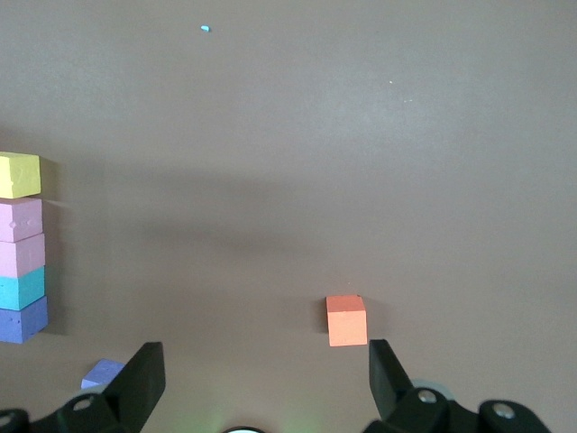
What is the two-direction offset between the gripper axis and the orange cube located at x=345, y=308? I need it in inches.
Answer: right by 4.0 in / down by 5.2 in
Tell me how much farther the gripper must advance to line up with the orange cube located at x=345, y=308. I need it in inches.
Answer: 15.1 in
